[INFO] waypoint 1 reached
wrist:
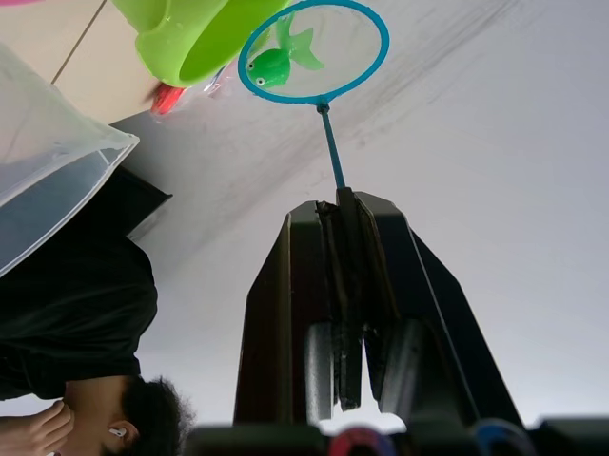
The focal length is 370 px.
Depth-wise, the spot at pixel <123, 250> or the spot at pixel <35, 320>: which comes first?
The spot at pixel <35, 320>.
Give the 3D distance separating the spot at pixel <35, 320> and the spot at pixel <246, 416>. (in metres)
~0.898 m.
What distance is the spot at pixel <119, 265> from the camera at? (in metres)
~0.858 m.
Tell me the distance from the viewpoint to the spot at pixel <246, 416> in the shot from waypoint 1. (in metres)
~0.062 m.
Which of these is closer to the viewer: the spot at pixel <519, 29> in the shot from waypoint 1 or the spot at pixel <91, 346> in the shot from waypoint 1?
The spot at pixel <519, 29> in the shot from waypoint 1.
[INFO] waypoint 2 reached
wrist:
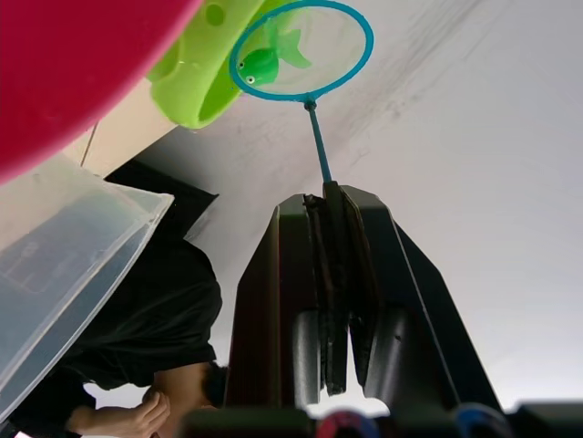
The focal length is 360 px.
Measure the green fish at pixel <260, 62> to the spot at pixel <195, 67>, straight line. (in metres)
~0.029 m.
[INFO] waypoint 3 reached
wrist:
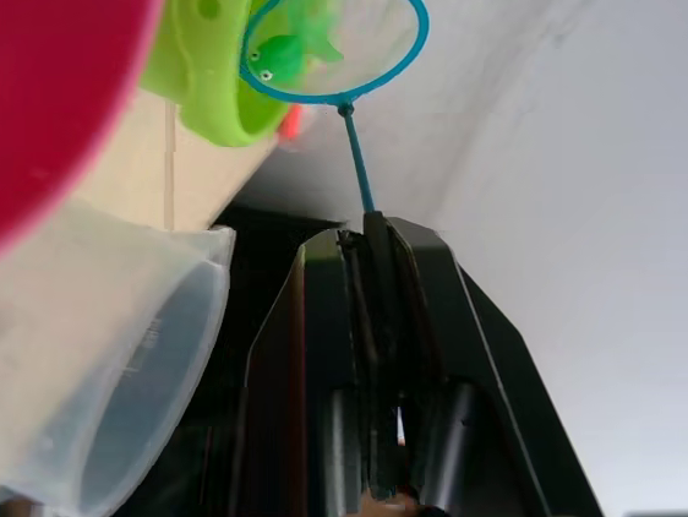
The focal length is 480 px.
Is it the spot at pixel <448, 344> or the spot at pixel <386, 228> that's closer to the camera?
The spot at pixel <448, 344>.
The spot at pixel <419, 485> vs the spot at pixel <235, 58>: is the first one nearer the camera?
Yes.
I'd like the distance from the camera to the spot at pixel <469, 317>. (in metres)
~0.065 m.
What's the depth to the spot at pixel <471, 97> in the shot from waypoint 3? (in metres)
~0.789 m.
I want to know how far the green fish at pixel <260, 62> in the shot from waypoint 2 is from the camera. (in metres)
~0.160 m.
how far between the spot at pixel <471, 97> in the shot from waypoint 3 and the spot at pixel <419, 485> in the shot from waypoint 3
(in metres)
~0.805 m.
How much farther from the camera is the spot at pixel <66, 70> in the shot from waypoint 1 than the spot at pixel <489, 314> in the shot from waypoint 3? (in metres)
0.275 m.
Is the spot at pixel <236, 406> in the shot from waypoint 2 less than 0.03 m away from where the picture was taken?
No.
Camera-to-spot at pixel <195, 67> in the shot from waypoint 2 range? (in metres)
~0.148 m.
